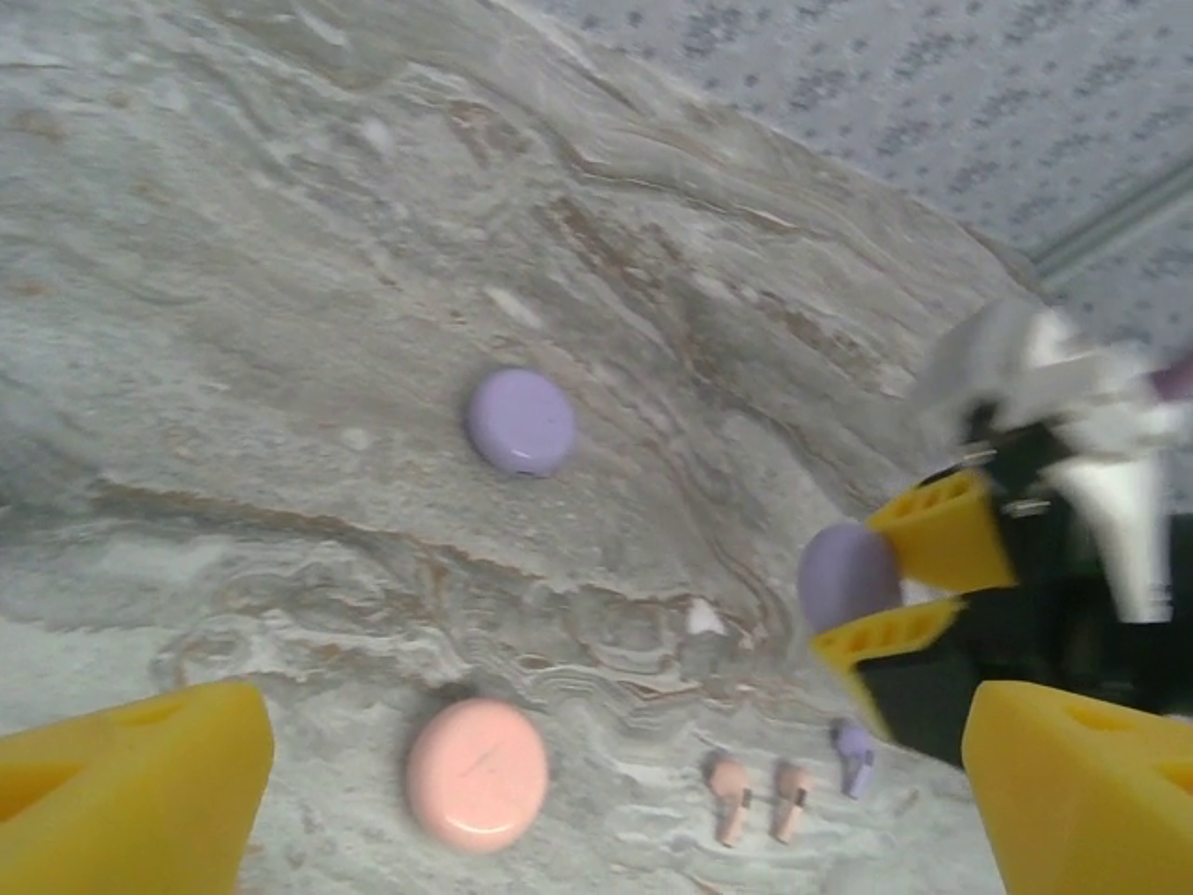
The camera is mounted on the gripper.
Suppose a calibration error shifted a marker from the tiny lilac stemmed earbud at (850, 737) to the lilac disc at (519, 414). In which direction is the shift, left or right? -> left
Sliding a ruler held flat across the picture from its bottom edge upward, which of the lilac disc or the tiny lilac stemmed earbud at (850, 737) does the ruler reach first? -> the tiny lilac stemmed earbud
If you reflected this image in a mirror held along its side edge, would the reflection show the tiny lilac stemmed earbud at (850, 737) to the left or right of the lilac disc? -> left
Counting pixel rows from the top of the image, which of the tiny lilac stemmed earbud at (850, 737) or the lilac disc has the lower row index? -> the lilac disc
